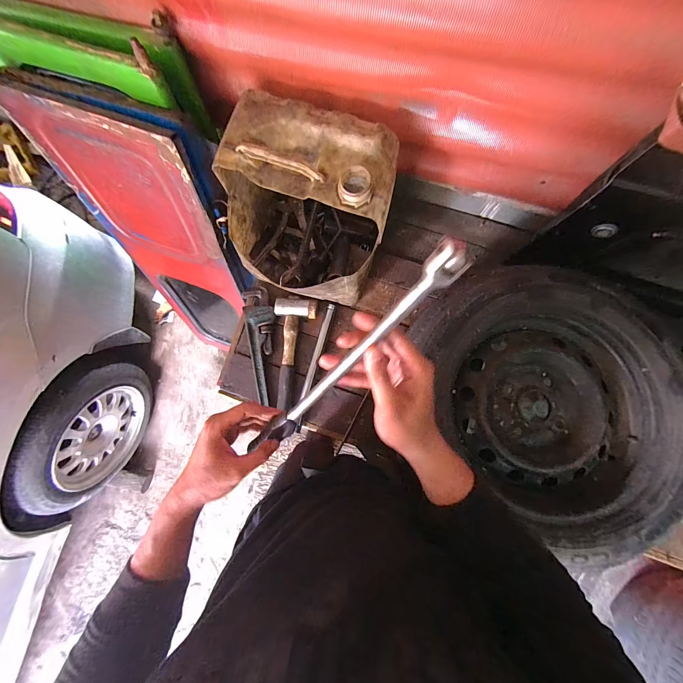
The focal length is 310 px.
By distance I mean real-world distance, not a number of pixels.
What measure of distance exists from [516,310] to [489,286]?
0.081 meters

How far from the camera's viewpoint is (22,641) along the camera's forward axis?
109.1 cm

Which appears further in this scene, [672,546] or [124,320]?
[124,320]

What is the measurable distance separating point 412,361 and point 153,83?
1.846ft

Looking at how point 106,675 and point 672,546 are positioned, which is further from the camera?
point 672,546

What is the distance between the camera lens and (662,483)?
508mm

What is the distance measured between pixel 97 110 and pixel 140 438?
52.47 inches

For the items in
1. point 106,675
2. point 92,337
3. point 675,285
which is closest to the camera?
point 106,675

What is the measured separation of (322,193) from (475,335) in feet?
1.212

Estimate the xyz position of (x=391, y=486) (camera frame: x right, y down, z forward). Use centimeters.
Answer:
(6.4, 18.7, 40.0)

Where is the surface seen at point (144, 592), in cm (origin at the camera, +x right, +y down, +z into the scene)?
(-20.7, 26.4, 32.7)

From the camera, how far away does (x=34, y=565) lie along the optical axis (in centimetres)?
107.2

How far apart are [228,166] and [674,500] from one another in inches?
34.66

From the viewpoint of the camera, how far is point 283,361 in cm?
71.5

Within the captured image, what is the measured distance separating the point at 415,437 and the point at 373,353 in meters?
0.088

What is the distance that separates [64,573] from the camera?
51.82 inches

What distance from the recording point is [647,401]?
1.808 feet

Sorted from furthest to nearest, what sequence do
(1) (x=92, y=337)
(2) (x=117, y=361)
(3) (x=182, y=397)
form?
(3) (x=182, y=397)
(2) (x=117, y=361)
(1) (x=92, y=337)

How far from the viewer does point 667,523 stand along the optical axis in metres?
0.489

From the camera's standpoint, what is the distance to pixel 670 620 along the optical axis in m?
0.826

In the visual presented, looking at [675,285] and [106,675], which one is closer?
[106,675]

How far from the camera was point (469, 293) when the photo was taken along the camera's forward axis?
0.571m

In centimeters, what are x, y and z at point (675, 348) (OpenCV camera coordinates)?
(57.0, 1.1, 53.1)
